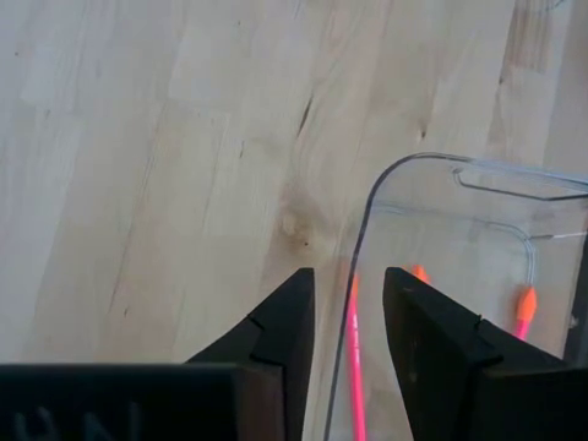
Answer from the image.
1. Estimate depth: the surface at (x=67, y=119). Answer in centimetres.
27.8
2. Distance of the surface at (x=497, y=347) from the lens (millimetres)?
63
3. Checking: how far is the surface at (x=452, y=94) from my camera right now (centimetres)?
29.6
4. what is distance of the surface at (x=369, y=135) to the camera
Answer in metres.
0.290
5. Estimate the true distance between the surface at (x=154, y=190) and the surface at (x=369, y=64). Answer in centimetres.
18.0
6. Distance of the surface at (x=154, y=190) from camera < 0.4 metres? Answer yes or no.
yes
